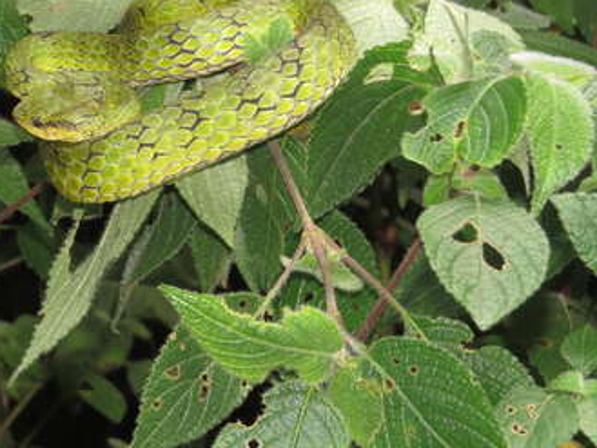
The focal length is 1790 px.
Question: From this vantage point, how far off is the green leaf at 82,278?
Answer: Looks like 104.2 centimeters.

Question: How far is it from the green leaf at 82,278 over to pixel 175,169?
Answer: It's about 8.7 centimeters.

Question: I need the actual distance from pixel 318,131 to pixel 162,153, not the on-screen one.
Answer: The distance is about 9.6 centimeters.

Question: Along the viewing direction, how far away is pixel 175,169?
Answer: Roughly 102.0 centimeters.

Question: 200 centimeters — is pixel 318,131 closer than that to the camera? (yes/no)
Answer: Yes.

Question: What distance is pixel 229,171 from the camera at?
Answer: Approximately 105.1 centimeters.

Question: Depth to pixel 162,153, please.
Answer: It's roughly 101.4 centimeters from the lens.

